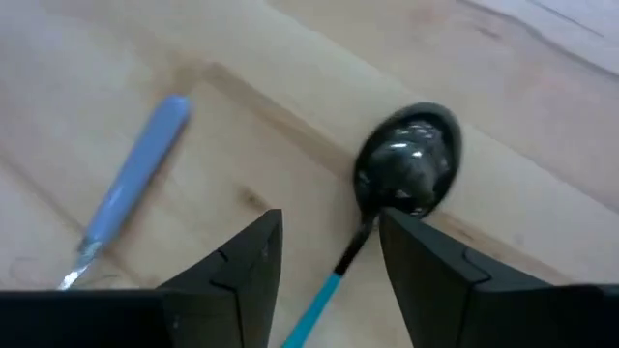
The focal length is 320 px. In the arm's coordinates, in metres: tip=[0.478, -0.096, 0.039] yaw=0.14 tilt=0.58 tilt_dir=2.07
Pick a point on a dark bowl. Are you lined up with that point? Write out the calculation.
Dark bowl: at (406, 173)
Spot straight below the gripper: (349, 228)
Error right in the picture ~ 0.027 m
Error up in the picture ~ 0.024 m
Picture right, in the arm's axes = (cos(yaw), sin(yaw)) = (cos(0.14), sin(0.14)) = (0.990, 0.140)
Picture up, in the arm's axes = (-sin(yaw), cos(yaw)) = (-0.140, 0.990)
Move = error right * picture right + error up * picture up = 0.027 * (0.990, 0.140) + 0.024 * (-0.140, 0.990) = (0.023, 0.028) m
New position = tip + move = (0.478, -0.096) + (0.023, 0.028) = (0.501, -0.068) m
Length of the move = sqrt(0.023**2 + 0.028**2) = 0.036 m
Lined up (within 0.02 m)? 0.036 >= 0.02, so no
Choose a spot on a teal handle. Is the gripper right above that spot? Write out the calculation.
Teal handle: at (319, 304)
Spot straight below the gripper: (349, 228)
Error right in the picture ~ -0.015 m
Error up in the picture ~ -0.035 m
Picture right, in the arm's axes = (cos(yaw), sin(yaw)) = (cos(0.14), sin(0.14)) = (0.990, 0.140)
Picture up, in the arm's axes = (-sin(yaw), cos(yaw)) = (-0.140, 0.990)
Move = error right * picture right + error up * picture up = -0.015 * (0.990, 0.140) + (-0.035) * (-0.140, 0.990) = (-0.010, -0.037) m
New position = tip + move = (0.478, -0.096) + (-0.010, -0.037) = (0.468, -0.133) m
Length of the move = sqrt((-0.010)**2 + (-0.037)**2) = 0.038 m
Lined up (within 0.02 m)? 0.038 >= 0.02, so no
